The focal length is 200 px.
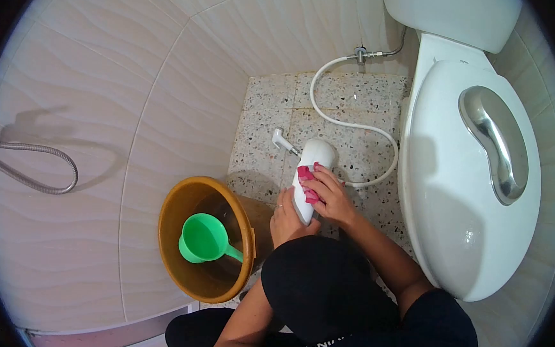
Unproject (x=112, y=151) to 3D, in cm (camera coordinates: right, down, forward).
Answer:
(-44.2, -6.2, 38.7)

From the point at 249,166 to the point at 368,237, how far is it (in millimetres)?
572

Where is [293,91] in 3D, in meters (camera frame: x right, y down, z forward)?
(0.068, -0.359, 0.805)

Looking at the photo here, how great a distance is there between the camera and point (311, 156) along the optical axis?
486 millimetres

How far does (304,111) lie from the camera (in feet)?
2.529

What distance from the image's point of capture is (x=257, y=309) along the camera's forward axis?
302mm

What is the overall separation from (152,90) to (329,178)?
553mm

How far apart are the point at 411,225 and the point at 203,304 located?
1.001 metres

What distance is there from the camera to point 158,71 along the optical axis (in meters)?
0.459

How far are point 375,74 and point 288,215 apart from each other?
681mm

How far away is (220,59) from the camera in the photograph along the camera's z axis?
0.698m

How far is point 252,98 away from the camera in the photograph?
87.1 cm

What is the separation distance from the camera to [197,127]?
2.196ft

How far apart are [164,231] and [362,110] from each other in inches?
32.17

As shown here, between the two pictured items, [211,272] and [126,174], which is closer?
[126,174]

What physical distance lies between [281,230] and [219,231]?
0.237 meters

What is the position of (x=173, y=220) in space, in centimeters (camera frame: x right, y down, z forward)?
(-32.5, 14.6, 54.0)

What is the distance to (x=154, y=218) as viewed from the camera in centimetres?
50.8

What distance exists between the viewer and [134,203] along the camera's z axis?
0.448 metres
